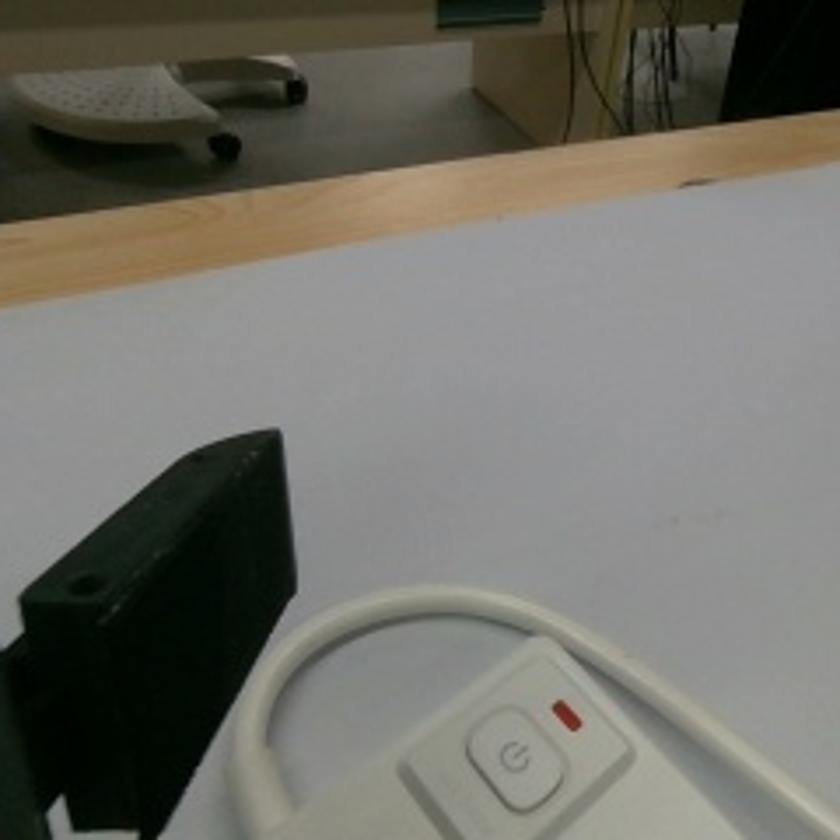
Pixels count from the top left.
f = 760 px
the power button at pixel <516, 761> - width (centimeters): 1.8
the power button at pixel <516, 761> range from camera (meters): 0.141
